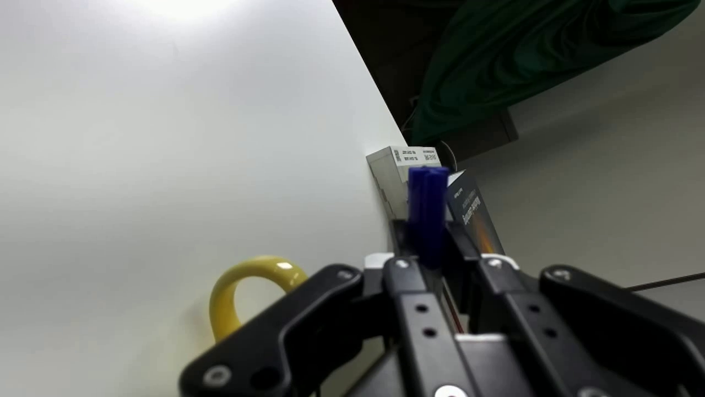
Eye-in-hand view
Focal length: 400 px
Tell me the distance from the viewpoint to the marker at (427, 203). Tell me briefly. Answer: Looks like 14.8 cm.
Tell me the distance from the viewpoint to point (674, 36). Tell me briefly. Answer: Looks like 253.6 cm.
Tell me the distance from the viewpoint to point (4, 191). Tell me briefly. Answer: Looks like 16.1 cm.
